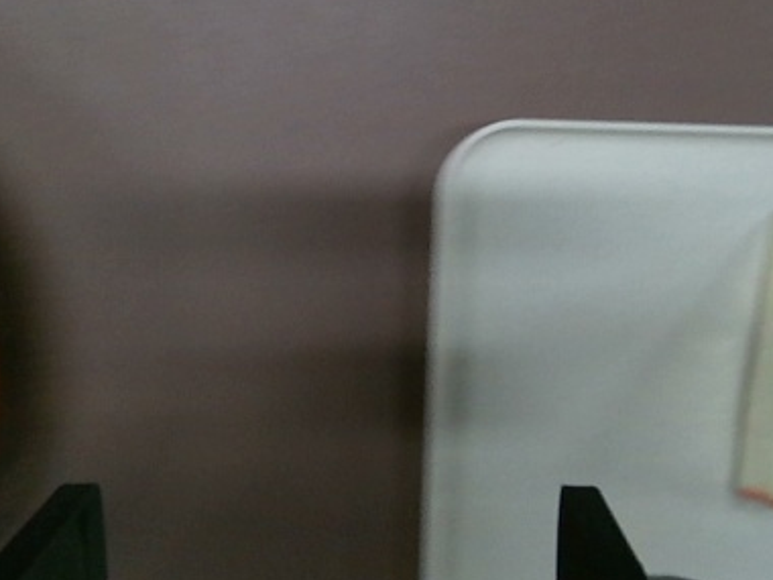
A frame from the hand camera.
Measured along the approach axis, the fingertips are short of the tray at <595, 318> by 20cm.
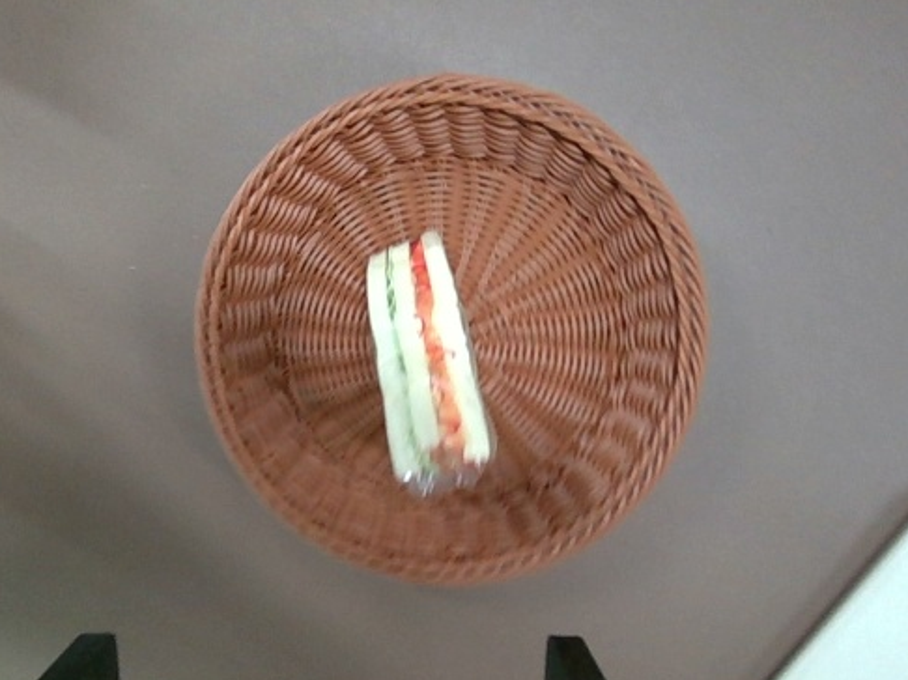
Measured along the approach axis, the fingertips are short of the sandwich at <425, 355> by 23cm.
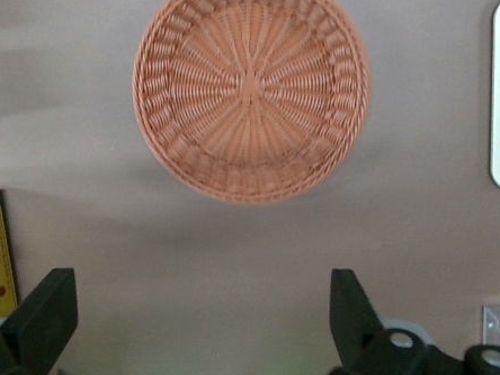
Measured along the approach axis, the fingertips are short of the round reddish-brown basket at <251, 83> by 43cm.
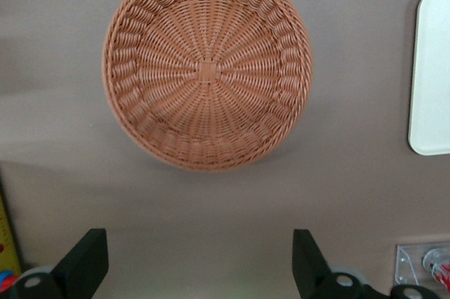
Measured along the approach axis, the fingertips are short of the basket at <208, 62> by 34cm.
